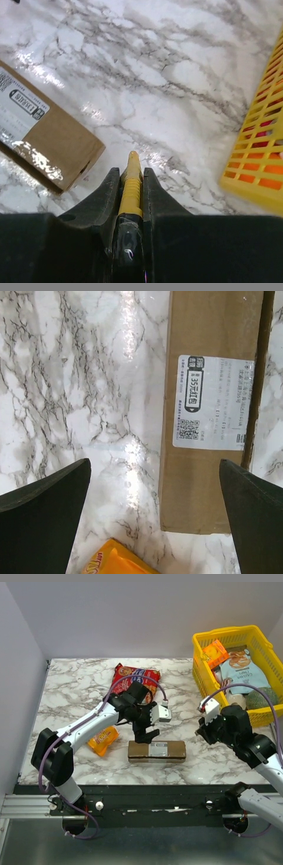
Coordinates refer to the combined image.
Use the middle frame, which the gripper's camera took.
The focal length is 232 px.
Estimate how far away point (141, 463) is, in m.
0.28
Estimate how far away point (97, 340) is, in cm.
24.9
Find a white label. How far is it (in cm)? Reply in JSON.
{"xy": [214, 402], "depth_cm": 19.2}
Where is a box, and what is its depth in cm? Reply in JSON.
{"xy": [213, 462], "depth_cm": 20.0}
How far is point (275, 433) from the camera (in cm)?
27.5
